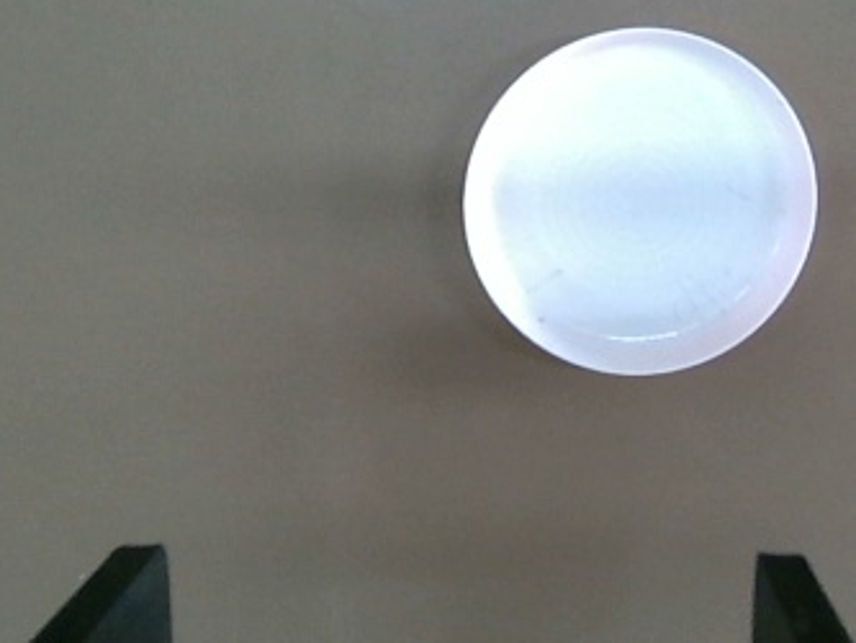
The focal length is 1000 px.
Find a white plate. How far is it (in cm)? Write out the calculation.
Position in the image: (641, 173)
Edge pixels: (516, 326), (763, 78)
Apparent size = √((763 − 516)² + (326 − 78)²) = 350 px
Physical size ≈ 18.4 cm
Depth = focal length × physical size ÷ apparent size = 1000 × 18.4 ÷ 350 = 52.6 cm
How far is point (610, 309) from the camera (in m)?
0.550
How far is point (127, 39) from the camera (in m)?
0.517
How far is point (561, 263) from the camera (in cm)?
54.4
